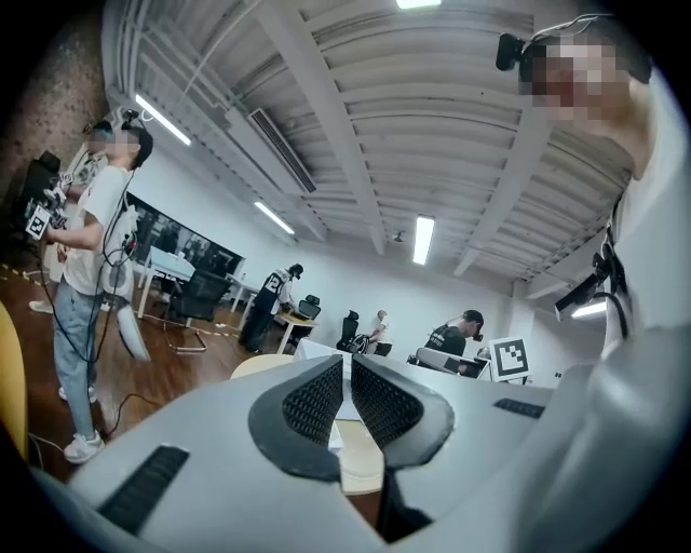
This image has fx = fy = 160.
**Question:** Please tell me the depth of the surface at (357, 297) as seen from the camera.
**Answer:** 3693 mm

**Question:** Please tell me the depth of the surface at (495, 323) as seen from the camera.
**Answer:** 2569 mm

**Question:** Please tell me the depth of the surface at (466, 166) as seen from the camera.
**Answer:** 1341 mm

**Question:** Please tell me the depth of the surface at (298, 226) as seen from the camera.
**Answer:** 4658 mm

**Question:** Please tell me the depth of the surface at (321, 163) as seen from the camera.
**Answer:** 2188 mm

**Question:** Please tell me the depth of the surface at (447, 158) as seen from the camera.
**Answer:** 1367 mm

